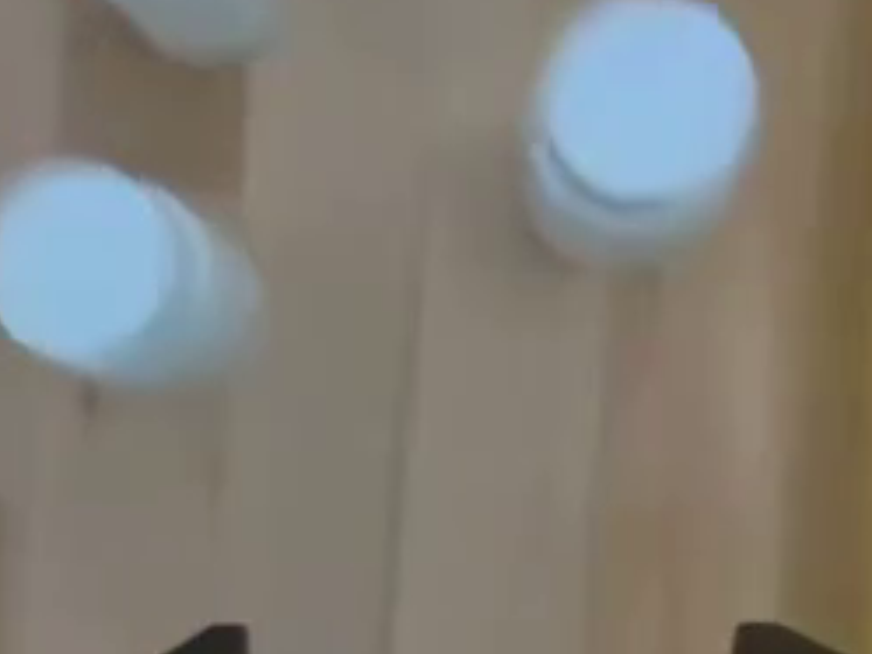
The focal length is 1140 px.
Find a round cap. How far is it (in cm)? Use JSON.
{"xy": [649, 96], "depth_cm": 19.1}
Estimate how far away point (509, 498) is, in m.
0.27
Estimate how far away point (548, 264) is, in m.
0.26
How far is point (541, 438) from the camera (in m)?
0.26
